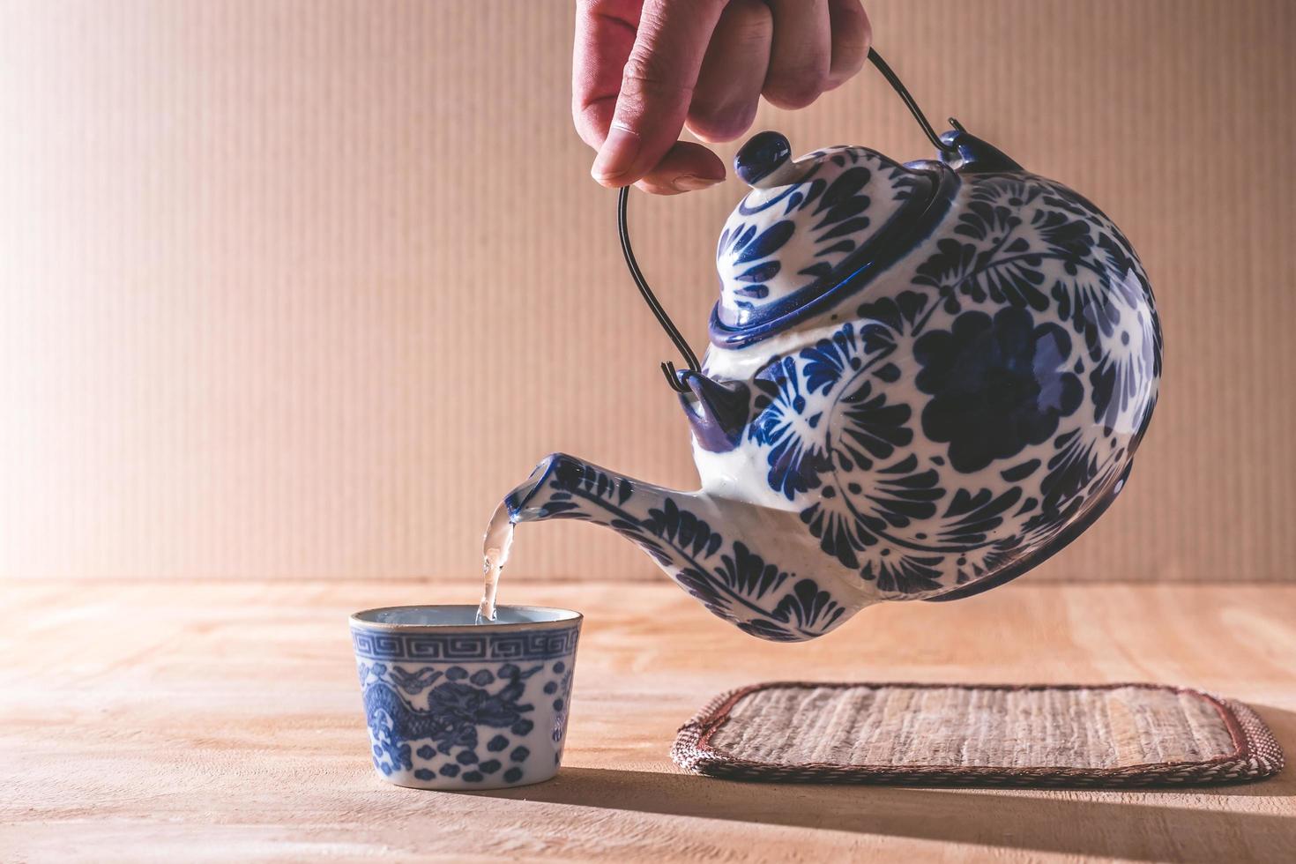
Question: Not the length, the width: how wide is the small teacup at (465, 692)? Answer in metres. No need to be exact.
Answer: 0.05 metres

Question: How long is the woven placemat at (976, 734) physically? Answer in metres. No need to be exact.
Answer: 0.16 metres

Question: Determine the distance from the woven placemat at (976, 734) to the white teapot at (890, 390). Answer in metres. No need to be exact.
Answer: 0.14 metres

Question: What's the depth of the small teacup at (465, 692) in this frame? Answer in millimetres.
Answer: 498 millimetres

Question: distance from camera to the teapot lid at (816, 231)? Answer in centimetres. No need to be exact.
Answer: 48 centimetres

